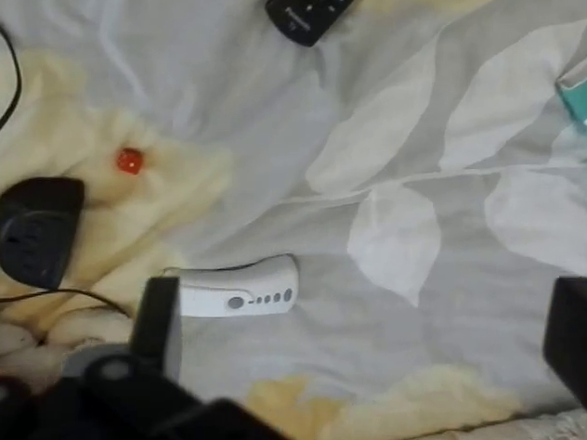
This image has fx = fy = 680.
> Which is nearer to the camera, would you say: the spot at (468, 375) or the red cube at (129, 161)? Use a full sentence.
The spot at (468, 375) and the red cube at (129, 161) differ in depth, and the closer of them is the red cube at (129, 161).
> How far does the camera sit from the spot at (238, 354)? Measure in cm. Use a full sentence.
The spot at (238, 354) is at a depth of 71.4 centimetres.
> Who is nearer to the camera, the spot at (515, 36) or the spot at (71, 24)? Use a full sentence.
Of the spot at (515, 36) and the spot at (71, 24), the lower depth value goes to the spot at (71, 24).
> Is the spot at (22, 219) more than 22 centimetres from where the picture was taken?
yes
